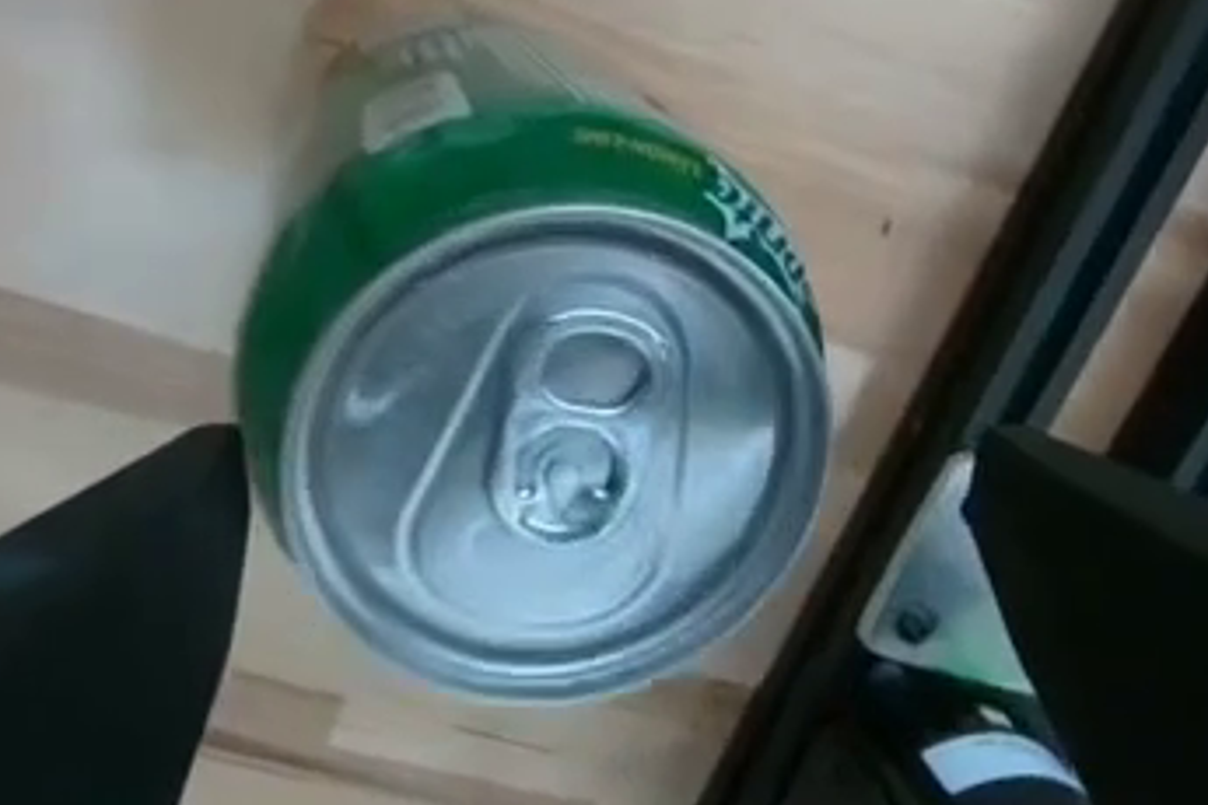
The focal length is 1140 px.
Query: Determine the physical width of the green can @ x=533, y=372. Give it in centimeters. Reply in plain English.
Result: The real-world width of the green can @ x=533, y=372 is close to 6.2 cm.
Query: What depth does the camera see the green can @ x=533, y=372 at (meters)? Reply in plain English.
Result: The green can @ x=533, y=372 lies at roughly 0.110 m from the camera.
